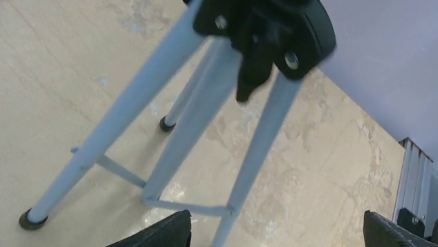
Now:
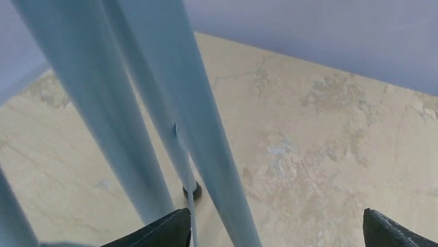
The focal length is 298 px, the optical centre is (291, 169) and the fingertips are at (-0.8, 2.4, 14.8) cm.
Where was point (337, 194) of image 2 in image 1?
[281, 164]
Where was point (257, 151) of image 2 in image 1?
[235, 107]
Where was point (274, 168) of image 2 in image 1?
[243, 125]
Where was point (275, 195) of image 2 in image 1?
[237, 147]
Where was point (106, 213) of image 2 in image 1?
[99, 107]
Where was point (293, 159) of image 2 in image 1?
[259, 124]
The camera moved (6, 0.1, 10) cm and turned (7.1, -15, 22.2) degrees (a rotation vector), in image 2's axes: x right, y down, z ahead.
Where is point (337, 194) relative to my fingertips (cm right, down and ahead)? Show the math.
Match in image 1: (281, 164)
Lens distortion: small
Corrected for the turn = (281, 164) rotated by (-7.1, 15, -22.2) degrees = (365, 190)
Disparity in x = 365 - 337 = 28 px
Pixels from centre = 365 - 291 = 74 px
Depth = (focal length · move right - pixels from centre · move ahead) / disparity = (298 · 6 - 74 · 10) / 28 = (1788 - 740) / 28 = 1048 / 28 = 37.4 cm
Right of the camera = (x - centre x) · depth / focal length = (337 - 291) · 37.4 / 298 = 5.8 cm
Down from the camera = (y - centre y) · depth / focal length = (194 - 169) · 37.4 / 298 = 3.1 cm
Offset = (right, down, depth) - fingertips = (5.8, 3.1, 37.4) - (-0.8, 2.4, 14.8) = (6.6, 0.7, 22.6) cm
Would closing now pinch that exact spot? no
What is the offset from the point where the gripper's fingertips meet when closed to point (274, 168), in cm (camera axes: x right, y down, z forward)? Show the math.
Match in image 1: (243, 125)
Lens distortion: small
Corrected for the turn = (243, 125) rotated by (-7.1, 15, -22.2) degrees = (314, 168)
Disparity in x = 314 - 274 = 40 px
Pixels from centre = 314 - 291 = 23 px
Depth = (focal length · move right - pixels from centre · move ahead) / disparity = (298 · 6 - 23 · 10) / 40 = (1788 - 230) / 40 = 1558 / 40 = 39.0 cm
Right of the camera = (x - centre x) · depth / focal length = (274 - 291) · 39.0 / 298 = -2.2 cm
Down from the camera = (y - centre y) · depth / focal length = (168 - 169) · 39.0 / 298 = -0.1 cm
Offset = (right, down, depth) - fingertips = (-2.2, -0.1, 39.0) - (-0.8, 2.4, 14.8) = (-1.4, -2.5, 24.2) cm
Would closing now pinch that exact spot? no
